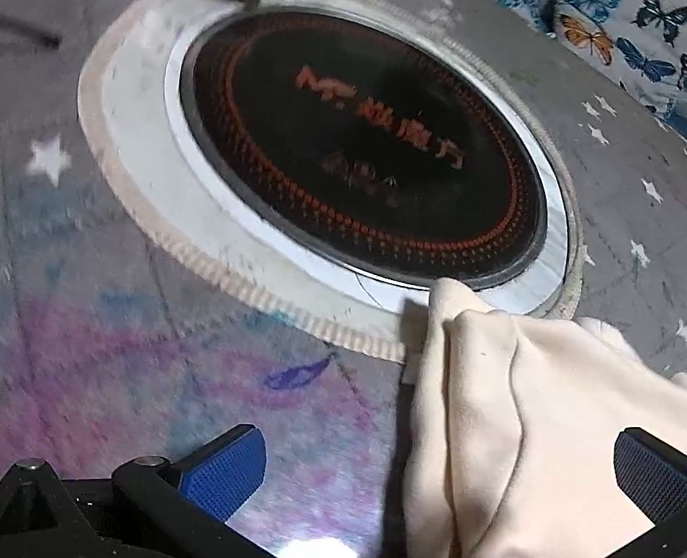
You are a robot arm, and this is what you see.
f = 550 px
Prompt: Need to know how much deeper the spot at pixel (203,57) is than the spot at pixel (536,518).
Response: 10.8cm.

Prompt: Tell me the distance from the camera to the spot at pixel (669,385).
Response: 23.3cm.

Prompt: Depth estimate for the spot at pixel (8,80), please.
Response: 20.0cm.

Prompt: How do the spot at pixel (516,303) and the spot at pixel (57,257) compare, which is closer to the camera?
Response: The spot at pixel (57,257).

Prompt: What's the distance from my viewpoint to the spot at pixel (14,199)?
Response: 17.4cm.

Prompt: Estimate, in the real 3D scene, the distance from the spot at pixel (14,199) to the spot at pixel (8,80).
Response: 7.2cm.

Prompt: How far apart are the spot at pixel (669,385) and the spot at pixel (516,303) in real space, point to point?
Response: 9.1cm.

